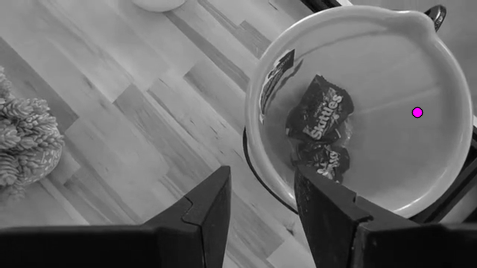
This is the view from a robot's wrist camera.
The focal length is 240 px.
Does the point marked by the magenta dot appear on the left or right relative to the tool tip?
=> Right.
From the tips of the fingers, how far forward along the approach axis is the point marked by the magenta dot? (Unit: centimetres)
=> 11.1 centimeters.
